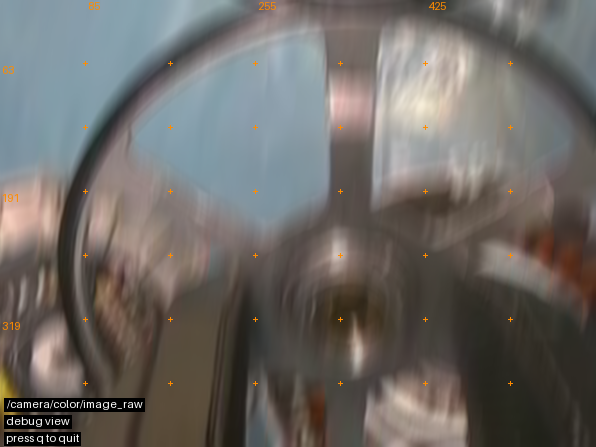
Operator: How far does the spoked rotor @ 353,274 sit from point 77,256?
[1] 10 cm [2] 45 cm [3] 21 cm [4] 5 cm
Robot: [4]
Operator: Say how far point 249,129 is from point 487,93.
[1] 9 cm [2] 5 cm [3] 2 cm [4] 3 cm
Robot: [1]
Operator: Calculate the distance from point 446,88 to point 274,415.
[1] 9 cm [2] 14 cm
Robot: [2]
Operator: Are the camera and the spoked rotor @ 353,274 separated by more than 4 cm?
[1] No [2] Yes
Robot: [2]
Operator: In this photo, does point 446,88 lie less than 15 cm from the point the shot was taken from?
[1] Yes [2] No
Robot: [2]
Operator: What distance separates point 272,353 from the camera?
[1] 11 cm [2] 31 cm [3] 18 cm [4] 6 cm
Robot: [1]
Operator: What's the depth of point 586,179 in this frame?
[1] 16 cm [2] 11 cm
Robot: [2]
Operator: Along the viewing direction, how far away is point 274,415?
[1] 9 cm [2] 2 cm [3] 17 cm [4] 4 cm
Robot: [3]
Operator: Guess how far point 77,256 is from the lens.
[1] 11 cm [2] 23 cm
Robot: [1]
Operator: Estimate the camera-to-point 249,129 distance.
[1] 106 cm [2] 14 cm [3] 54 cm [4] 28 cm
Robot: [4]
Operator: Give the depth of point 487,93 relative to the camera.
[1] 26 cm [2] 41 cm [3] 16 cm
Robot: [1]
